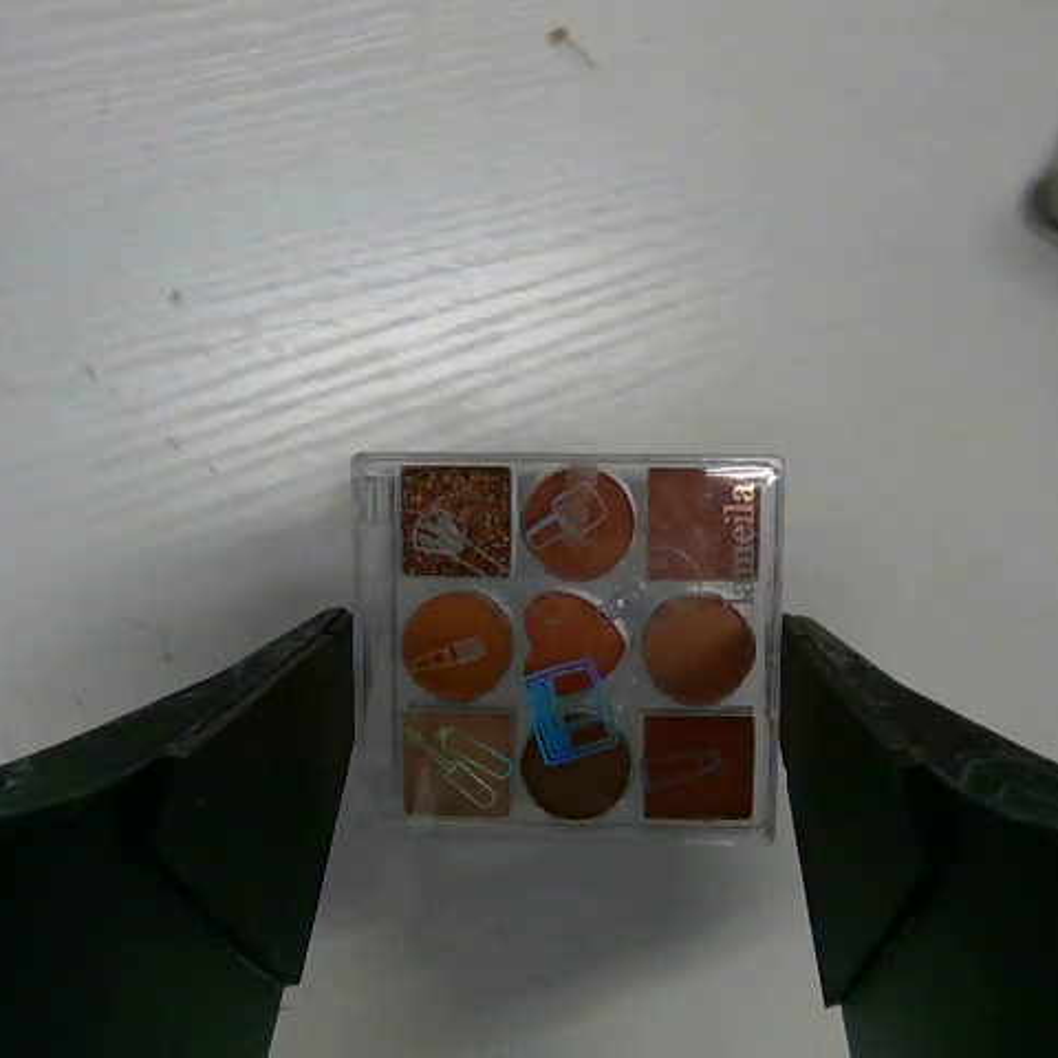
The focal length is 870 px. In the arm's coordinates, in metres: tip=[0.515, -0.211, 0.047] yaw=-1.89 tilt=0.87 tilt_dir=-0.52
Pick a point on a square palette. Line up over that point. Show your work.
Square palette: pixel (569, 580)
Going straight down, the gripper lands at: (567, 634)
Gap right in the picture ≈ -0.003 m
Gap up in the picture ≈ 0.011 m
Picture right, in the arm's axes = (cos(yaw), sin(yaw)) = (cos(-1.89), sin(-1.89)) = (-0.314, -0.949)
Picture up, in the arm's axes = (-sin(yaw), cos(yaw)) = (0.949, -0.314)
Move = gap right · picture right + gap up · picture up = -0.003 · (-0.314, -0.949) + 0.011 · (0.949, -0.314) = (0.011, -0.001) m
New position = tip + move = (0.515, -0.211) + (0.011, -0.001) = (0.526, -0.212) m
Length of the move = √(0.011² + (-0.001)²) = 0.011 m
Lined up to begin with (within 0.02 m)? 0.011 < 0.02, so yes
